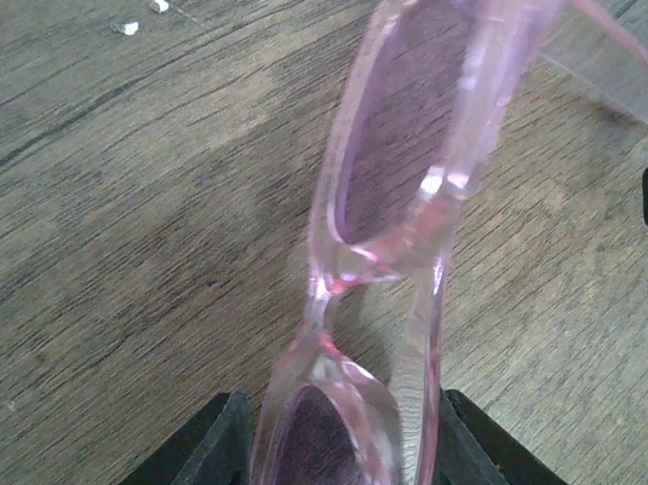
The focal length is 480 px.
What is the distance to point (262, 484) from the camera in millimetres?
100

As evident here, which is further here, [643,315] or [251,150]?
[643,315]

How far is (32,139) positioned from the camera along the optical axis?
0.295 feet

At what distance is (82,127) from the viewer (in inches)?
3.64

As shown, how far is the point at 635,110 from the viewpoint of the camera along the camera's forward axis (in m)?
0.132

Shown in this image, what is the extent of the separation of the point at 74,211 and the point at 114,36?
1.39 inches

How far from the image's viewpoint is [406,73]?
112 mm

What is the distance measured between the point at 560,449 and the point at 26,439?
0.123 meters

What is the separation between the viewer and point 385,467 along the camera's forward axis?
10.6 centimetres

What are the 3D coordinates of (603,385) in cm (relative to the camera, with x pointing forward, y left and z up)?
(12.6, -7.6, -3.9)

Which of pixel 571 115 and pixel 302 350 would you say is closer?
pixel 302 350

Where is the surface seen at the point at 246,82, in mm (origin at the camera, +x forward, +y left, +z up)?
(101, 16, 34)

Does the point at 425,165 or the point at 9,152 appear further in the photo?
the point at 425,165

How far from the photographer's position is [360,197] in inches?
4.26

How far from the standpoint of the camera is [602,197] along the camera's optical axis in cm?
12.8

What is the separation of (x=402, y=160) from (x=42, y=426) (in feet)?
0.301

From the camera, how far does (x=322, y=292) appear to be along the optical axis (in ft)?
0.345

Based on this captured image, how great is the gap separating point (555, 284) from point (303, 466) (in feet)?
0.255

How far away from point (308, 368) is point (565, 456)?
2.96 inches

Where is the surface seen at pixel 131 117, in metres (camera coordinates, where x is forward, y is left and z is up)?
(0.095, 0.038, 0.025)

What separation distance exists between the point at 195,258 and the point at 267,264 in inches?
0.58
